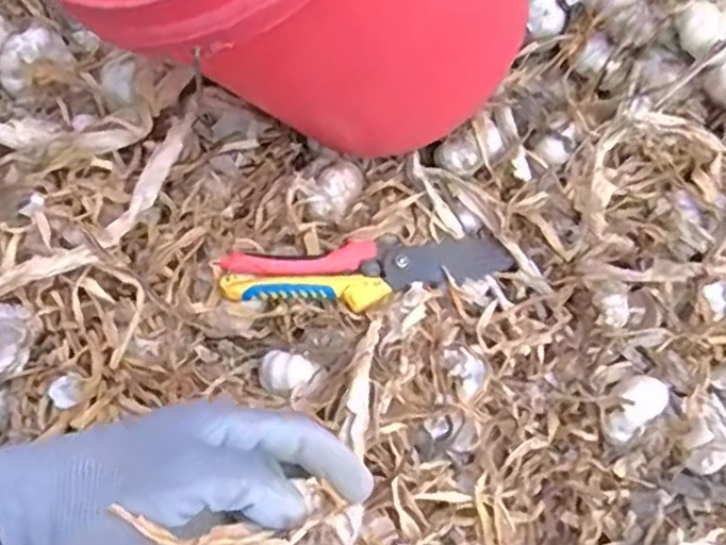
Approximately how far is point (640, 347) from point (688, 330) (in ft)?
0.125

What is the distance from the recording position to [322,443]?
34.5cm

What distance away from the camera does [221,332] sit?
0.510 m

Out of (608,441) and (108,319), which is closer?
(108,319)

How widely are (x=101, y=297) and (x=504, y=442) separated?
0.307 meters

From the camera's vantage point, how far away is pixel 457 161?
55.1cm

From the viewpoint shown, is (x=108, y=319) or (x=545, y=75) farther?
(x=545, y=75)

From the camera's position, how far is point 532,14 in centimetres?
54.6

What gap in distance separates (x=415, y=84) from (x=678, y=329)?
0.271 metres

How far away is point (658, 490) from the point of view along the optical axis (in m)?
0.554

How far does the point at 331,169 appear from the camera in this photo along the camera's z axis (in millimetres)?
539

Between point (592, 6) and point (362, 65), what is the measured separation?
0.175 m

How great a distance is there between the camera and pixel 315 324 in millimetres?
522

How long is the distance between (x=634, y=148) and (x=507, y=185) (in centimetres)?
10.8

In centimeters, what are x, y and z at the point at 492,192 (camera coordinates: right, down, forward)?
(9.7, -6.1, 55.0)

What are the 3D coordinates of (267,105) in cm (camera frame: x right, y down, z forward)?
(-6.9, -12.0, 52.5)

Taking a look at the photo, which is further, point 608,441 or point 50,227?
point 608,441

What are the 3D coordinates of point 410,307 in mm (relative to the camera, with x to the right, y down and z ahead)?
(33, 24, 512)

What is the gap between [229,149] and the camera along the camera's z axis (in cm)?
54.6

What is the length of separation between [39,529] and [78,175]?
304mm

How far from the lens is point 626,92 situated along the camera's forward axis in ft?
1.845
